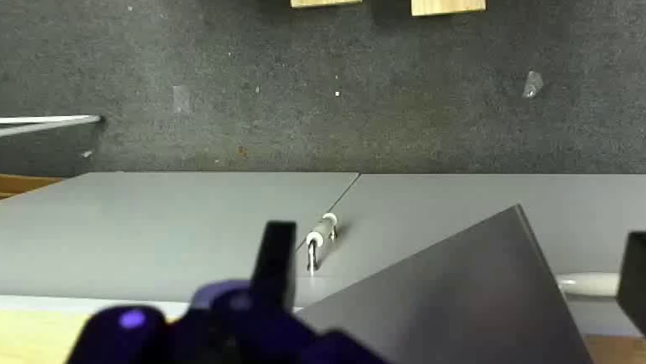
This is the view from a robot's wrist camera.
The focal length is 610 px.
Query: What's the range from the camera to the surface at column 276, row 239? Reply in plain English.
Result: The range from the camera to the surface at column 276, row 239 is 143mm.
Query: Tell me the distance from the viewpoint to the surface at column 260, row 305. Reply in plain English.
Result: Along the camera's viewing axis, the surface at column 260, row 305 is 117mm out.
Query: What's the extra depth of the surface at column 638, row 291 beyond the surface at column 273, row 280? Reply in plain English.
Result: Relative to the surface at column 273, row 280, the surface at column 638, row 291 is further back by 24mm.
